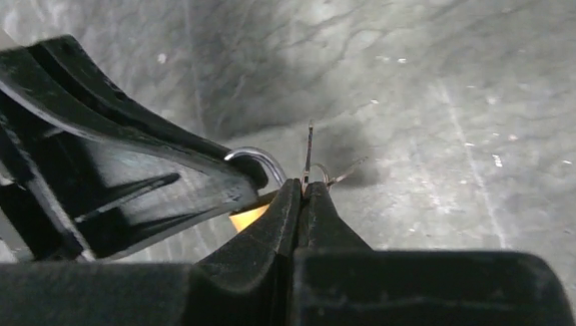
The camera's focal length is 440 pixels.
Question: Which of pixel (132, 94) and pixel (509, 130) is at the front, depth-wise?
Answer: pixel (509, 130)

Question: How far away does pixel (140, 56) sit from the point where this was shot, in centimeters?
Answer: ~29.1 cm

Question: pixel (398, 216) further from lens than pixel (492, 168)
Return a boolean.
Answer: true

Question: Work out how far pixel (132, 94) is from pixel (305, 146). [centimeters]
Answer: ~14.3 cm

